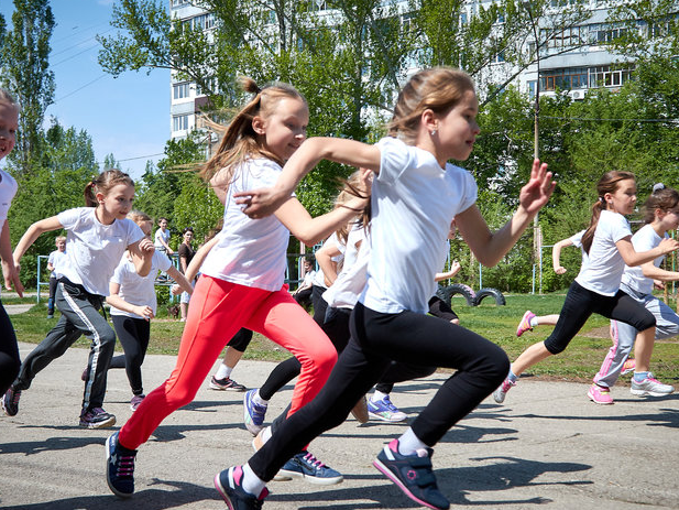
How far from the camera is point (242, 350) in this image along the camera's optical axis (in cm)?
831

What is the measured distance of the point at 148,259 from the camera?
5928mm

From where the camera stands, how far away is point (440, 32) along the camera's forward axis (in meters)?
32.1

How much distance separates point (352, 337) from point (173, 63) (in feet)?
108

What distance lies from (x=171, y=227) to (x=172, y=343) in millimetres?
25535

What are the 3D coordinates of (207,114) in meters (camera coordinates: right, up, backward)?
(-0.94, 1.00, -5.47)

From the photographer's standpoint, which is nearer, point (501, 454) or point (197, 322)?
point (197, 322)

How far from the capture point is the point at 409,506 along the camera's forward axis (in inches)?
148

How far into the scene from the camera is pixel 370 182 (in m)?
3.19

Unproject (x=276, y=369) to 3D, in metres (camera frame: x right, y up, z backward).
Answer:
(-0.45, -0.82, -5.49)

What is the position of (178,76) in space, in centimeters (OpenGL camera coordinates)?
(-719, 798, -3447)

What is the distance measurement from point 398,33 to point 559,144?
1861 cm

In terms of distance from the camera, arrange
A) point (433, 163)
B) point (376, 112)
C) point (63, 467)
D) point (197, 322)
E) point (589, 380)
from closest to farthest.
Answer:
point (433, 163) → point (197, 322) → point (63, 467) → point (589, 380) → point (376, 112)

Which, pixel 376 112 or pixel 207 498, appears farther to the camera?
pixel 376 112

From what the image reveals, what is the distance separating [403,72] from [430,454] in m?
34.2

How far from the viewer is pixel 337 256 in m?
6.35

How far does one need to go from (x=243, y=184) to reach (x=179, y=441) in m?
2.37

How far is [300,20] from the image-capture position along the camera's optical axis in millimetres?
34413

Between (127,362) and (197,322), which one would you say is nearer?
(197,322)

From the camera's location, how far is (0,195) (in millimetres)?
3954

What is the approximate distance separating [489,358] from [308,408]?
79 centimetres

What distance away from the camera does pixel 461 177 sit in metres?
3.31

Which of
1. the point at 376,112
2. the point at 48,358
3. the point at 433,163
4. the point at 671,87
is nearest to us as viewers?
the point at 433,163
